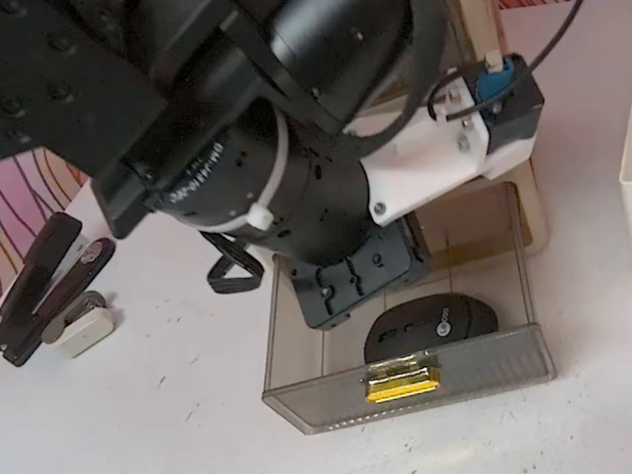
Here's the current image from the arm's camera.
Q1. So how much further back is pixel (x=48, y=427) than pixel (x=514, y=155), then?
A1. 11.7 inches.

Q2. Is the camera closer to pixel (x=497, y=323) than to pixel (x=357, y=17)? Answer yes or no.
A2. No.

Q3. Could you estimate how far pixel (x=1, y=200) is from the camera?
A3. 34.6 inches.

Q4. is pixel (x=215, y=122) further away than 13 inches from cam
Answer yes or no.
A4. No.

Q5. Compute the norm of the vector from pixel (x=514, y=155) to pixel (x=256, y=182).
A5. 5.5 inches.

